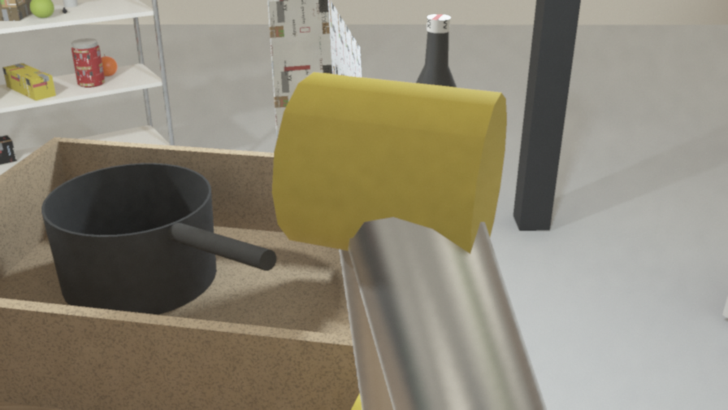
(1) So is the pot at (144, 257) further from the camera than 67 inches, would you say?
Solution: No
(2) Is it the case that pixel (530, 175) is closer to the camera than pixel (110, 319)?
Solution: No
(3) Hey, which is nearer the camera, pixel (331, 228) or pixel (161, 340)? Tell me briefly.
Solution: Going with pixel (331, 228).
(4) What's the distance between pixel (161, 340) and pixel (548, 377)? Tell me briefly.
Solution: Roughly 57.1 inches in a straight line.
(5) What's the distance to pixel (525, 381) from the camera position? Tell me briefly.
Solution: Approximately 13.1 inches.
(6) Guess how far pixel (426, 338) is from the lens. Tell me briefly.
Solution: Depth: 13.0 inches.
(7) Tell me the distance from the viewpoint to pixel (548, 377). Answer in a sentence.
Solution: The depth is 76.1 inches.
